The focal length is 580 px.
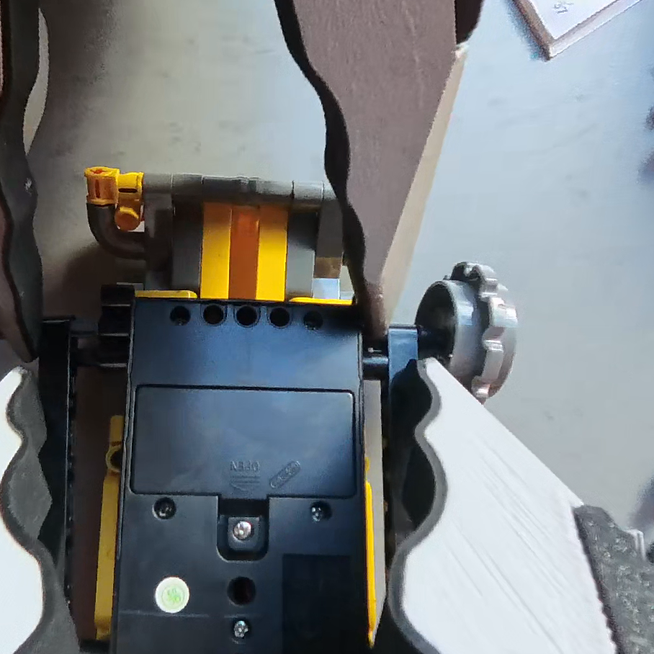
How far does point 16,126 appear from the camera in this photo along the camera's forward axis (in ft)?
0.37

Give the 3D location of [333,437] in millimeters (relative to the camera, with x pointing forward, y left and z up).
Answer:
(132, 0, -26)

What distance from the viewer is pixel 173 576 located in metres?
0.11

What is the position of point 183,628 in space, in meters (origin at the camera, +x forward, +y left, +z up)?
(0.110, 0.030, -0.063)

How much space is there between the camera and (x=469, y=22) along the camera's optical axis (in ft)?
0.35

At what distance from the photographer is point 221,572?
11.5 cm

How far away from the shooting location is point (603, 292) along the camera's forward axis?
0.21 m

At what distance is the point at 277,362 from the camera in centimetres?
13.6

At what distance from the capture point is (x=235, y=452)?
0.13 meters

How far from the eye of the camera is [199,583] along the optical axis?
4.48 inches

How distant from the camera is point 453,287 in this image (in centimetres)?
15.5
